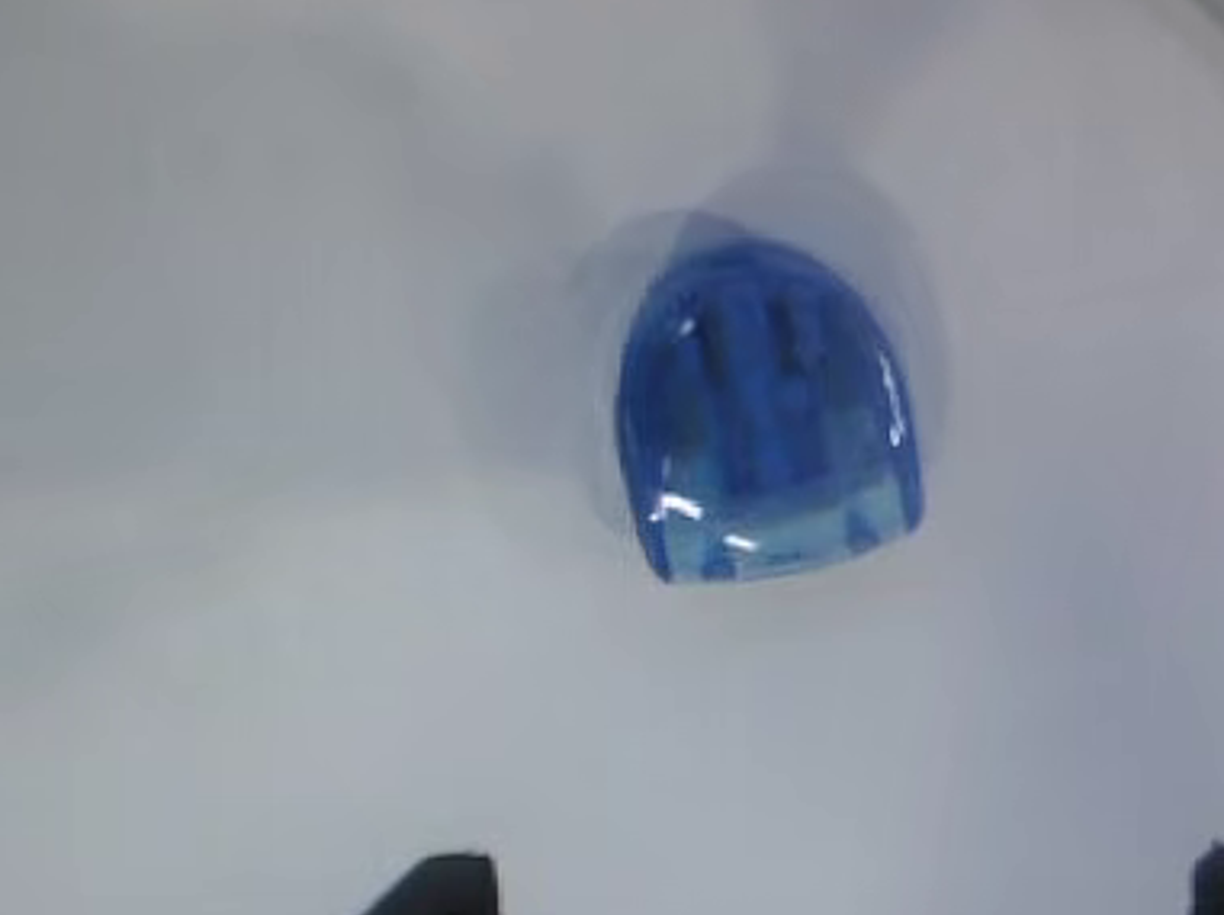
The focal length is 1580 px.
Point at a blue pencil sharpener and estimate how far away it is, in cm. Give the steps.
Pixel: (766, 409)
Edge pixels: (727, 241), (793, 571)
Apparent span = sqrt((793 - 727)^2 + (571 - 241)^2) = 337 px
Actual span: about 4.1 cm
Depth = focal length * actual span / apparent span = 1580 * 4.1 / 337 = 19.2 cm
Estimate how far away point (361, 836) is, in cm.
22.2
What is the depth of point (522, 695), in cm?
21.6
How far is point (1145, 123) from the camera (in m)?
0.196
